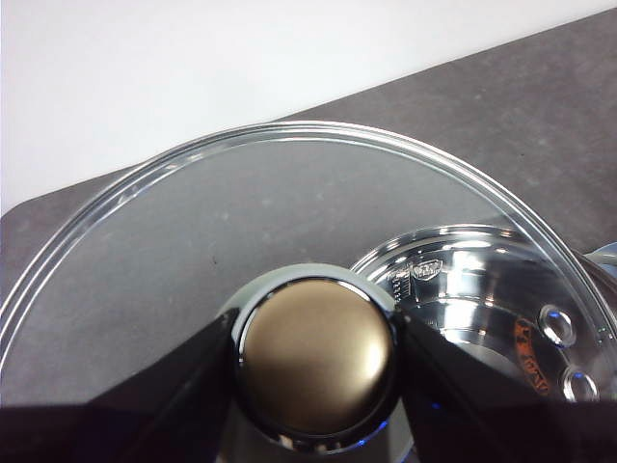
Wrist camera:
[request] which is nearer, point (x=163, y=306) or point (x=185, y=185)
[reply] point (x=163, y=306)
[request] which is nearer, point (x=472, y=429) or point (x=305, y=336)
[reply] point (x=472, y=429)
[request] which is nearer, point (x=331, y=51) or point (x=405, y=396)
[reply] point (x=405, y=396)
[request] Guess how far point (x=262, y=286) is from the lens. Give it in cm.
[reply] 11
